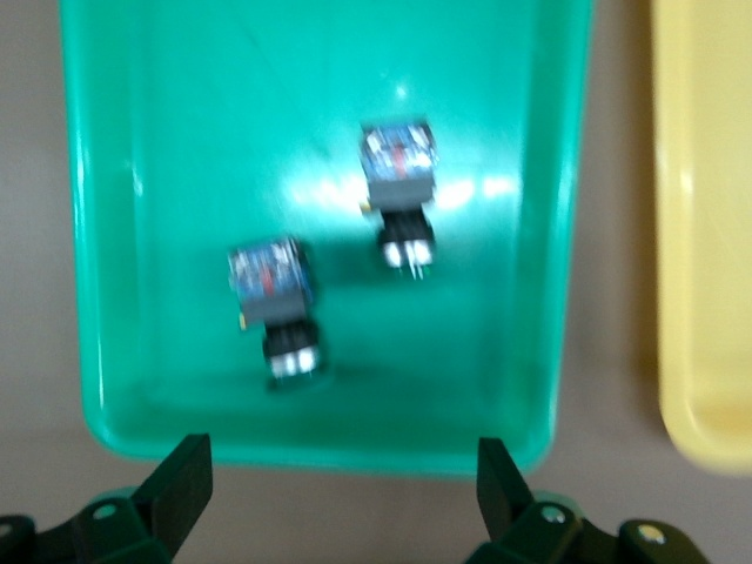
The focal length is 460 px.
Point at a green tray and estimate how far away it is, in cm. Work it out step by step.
Position in the image: (217, 112)
Opposite edges: (75, 237), (570, 237)
Apparent span = 570 − 75 = 495 px
Real span ≈ 24.9 cm
Distance = focal length × real span ÷ apparent span = 460 × 24.9 ÷ 495 = 23.1 cm
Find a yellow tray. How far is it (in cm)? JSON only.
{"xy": [700, 35], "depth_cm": 23.1}
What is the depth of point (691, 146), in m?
0.238
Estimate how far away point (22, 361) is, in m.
0.269
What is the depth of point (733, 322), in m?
0.249
